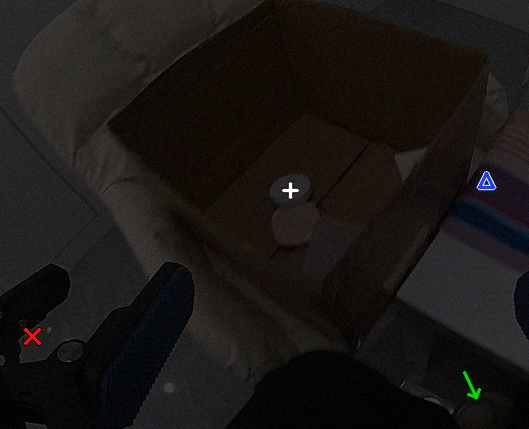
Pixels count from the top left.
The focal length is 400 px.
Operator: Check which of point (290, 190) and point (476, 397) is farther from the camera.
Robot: point (476, 397)
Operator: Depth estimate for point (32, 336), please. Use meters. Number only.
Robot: 1.125
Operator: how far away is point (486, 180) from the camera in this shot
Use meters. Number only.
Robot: 0.424
